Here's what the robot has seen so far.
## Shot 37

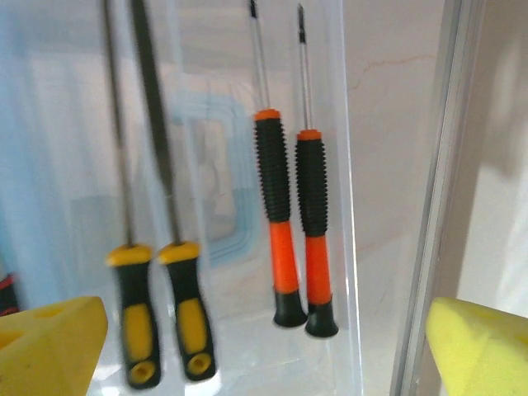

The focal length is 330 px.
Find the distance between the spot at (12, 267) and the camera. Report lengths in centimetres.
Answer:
21.8 cm
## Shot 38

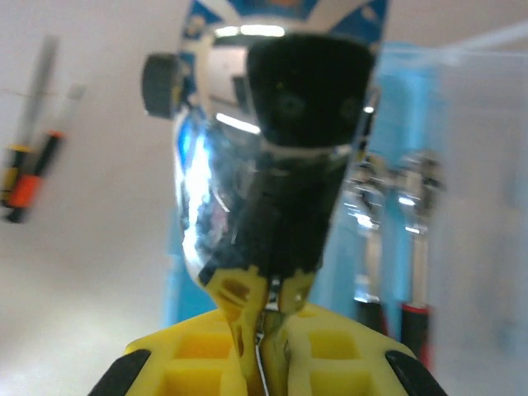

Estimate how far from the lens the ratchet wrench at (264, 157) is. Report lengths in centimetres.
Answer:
4.6 cm
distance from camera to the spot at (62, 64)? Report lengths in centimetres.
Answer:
31.5 cm
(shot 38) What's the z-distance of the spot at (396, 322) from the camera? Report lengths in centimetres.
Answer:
17.2 cm
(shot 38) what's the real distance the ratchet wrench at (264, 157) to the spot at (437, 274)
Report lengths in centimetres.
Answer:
25.5 cm
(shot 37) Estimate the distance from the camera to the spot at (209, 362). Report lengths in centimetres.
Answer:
13.6 cm
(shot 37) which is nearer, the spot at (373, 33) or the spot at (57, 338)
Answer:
The spot at (57, 338)
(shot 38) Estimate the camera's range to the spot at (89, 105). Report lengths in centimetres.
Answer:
30.7 cm
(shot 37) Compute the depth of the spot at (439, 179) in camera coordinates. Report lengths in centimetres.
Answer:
30.9 cm
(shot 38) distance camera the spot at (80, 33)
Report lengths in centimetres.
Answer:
31.5 cm
